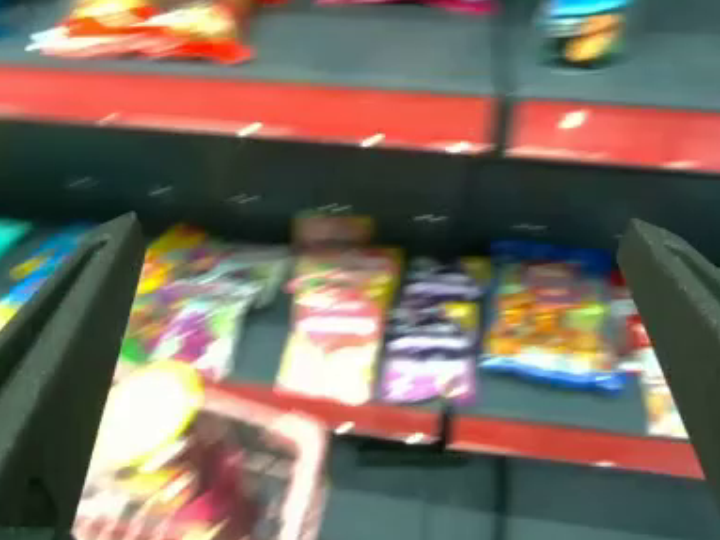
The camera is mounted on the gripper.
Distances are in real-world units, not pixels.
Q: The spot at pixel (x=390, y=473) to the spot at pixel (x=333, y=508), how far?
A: Taking depth into account, the spot at pixel (x=390, y=473) and the spot at pixel (x=333, y=508) are 12.0 cm apart.
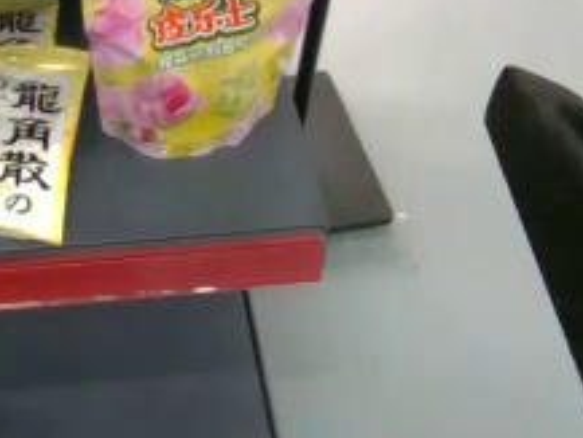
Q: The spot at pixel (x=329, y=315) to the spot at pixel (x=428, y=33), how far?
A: Taking depth into account, the spot at pixel (x=329, y=315) and the spot at pixel (x=428, y=33) are 55.0 cm apart.
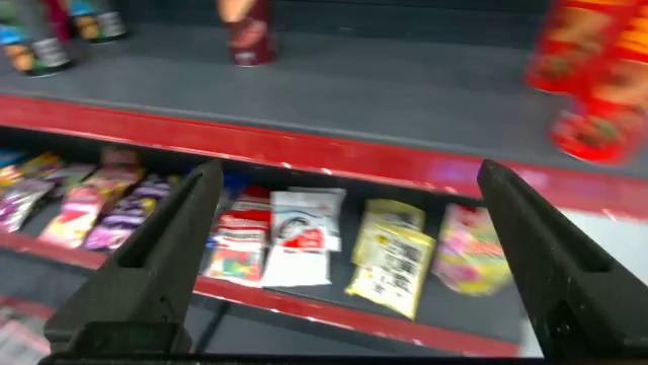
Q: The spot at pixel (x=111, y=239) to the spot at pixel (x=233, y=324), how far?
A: Taking depth into account, the spot at pixel (x=111, y=239) and the spot at pixel (x=233, y=324) are 45.7 cm apart.
